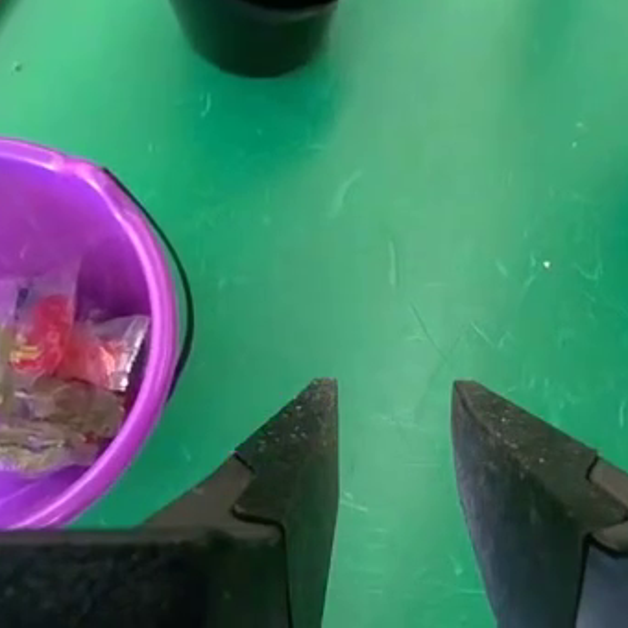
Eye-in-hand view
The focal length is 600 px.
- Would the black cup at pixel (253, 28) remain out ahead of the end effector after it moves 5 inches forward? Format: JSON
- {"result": true}
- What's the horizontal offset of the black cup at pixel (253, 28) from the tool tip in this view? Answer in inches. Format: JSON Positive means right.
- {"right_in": -2.5}
